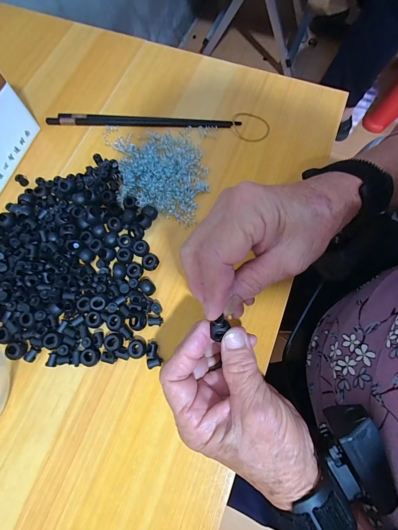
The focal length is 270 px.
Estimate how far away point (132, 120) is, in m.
0.34
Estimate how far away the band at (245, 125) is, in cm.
34.5
